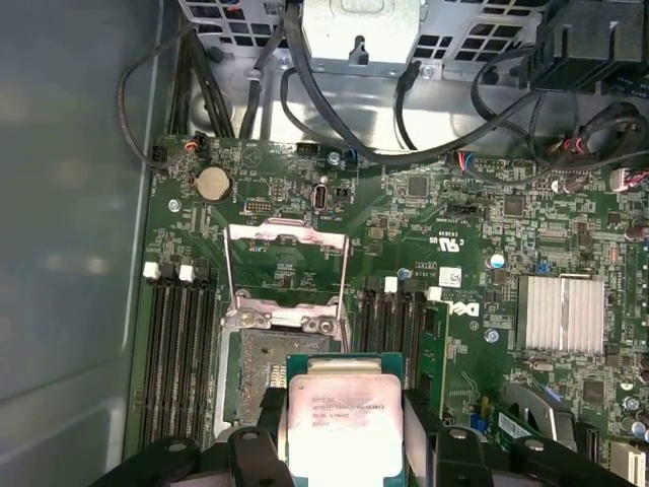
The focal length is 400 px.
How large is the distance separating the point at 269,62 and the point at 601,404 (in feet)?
0.955

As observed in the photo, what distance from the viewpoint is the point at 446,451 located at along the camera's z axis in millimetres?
100

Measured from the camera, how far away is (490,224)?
0.789 feet

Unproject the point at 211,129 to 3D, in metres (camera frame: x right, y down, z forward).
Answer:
(-0.072, -0.078, 0.263)

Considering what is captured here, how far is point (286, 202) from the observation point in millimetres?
244

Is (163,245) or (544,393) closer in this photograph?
(544,393)

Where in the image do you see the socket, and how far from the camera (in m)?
[269,366], 0.233 m

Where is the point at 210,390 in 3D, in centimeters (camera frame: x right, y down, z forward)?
(-6.6, 8.3, 23.6)

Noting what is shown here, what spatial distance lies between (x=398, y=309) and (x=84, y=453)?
0.183 m

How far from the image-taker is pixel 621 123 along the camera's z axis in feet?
0.812

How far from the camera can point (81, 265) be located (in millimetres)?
187

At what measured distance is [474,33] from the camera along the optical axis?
0.739ft

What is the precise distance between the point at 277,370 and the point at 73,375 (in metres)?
0.102

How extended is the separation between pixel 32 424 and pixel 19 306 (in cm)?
5.3

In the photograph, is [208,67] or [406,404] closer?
[406,404]

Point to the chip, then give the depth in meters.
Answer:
(344,431), 0.151 meters

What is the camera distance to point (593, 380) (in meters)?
0.233

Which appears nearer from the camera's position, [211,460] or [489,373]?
[211,460]

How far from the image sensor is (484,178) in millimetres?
228
